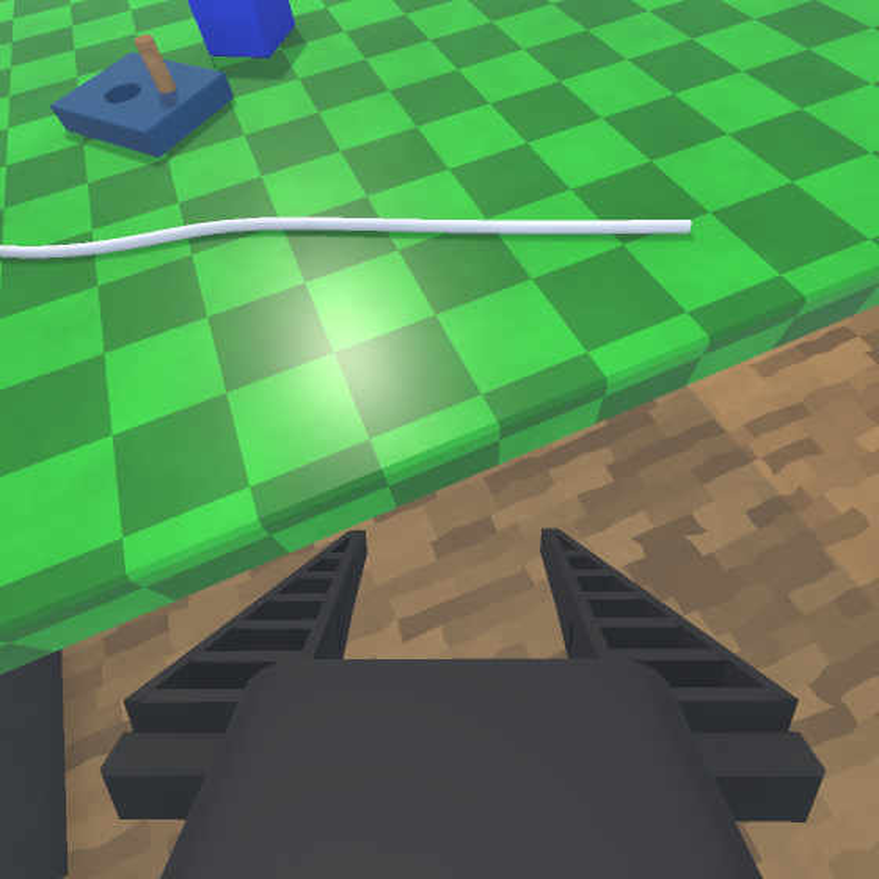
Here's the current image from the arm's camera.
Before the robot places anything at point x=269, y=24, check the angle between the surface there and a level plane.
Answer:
89 degrees
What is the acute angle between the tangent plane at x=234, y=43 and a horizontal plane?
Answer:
90 degrees
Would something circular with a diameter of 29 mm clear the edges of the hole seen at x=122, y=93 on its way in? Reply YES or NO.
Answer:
NO
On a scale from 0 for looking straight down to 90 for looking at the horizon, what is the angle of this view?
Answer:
30 degrees
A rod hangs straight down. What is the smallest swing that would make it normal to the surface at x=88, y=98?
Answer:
0 degrees
